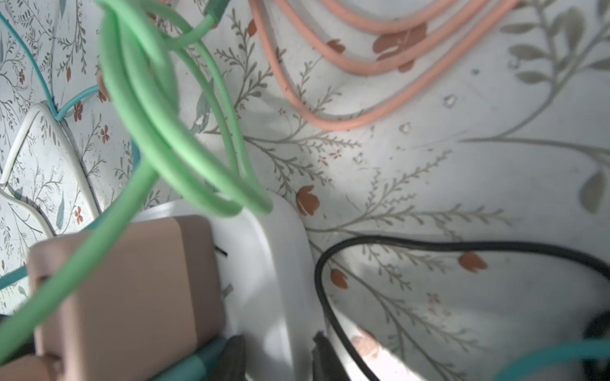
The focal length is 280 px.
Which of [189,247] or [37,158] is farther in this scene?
[37,158]

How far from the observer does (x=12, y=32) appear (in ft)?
0.838

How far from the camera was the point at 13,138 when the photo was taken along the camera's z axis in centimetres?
27.4

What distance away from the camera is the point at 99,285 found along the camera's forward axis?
6.6 centimetres

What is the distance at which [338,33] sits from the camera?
0.105 m

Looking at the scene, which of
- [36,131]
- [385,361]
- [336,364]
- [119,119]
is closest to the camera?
[336,364]

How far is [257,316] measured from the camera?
0.299ft

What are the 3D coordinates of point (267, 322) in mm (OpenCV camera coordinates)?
(-13, 41, 89)

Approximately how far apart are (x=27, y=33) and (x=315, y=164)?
1.085 ft

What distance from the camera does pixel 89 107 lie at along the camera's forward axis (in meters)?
0.194

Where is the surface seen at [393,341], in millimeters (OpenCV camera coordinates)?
(31, 51, 101)

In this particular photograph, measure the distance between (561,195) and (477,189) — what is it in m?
0.018

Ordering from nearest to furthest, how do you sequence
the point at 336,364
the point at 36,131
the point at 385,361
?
the point at 336,364, the point at 385,361, the point at 36,131

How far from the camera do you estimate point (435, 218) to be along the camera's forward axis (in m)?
0.094

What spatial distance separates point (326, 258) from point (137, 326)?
0.065 meters

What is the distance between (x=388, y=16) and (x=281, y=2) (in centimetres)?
4.4

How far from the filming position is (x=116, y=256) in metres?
0.071

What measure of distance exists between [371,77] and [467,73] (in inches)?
1.13

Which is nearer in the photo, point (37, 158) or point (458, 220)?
point (458, 220)

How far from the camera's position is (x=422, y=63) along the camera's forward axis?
93mm

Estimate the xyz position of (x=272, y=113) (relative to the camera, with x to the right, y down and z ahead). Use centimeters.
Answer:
(-1.5, -3.2, 12.0)

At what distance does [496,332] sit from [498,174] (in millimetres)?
44

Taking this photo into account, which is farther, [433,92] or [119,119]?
[119,119]
